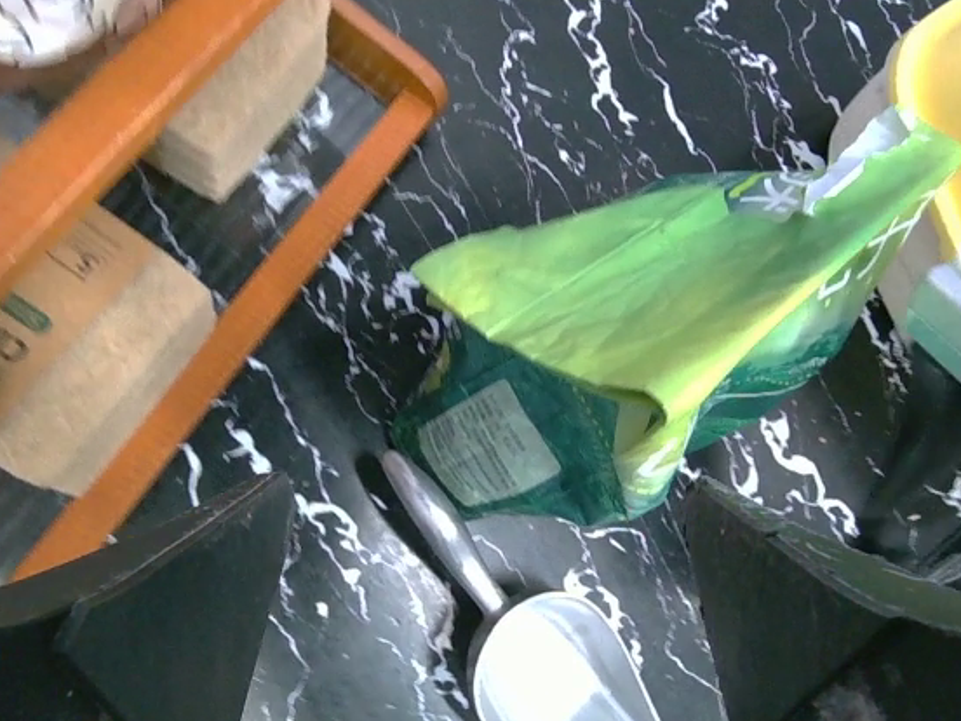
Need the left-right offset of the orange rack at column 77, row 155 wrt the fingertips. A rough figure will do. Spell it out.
left: one hundred eleven millimetres
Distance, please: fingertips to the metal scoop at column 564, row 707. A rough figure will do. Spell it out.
two hundred sixty-two millimetres
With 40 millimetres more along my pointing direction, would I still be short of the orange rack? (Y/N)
Y
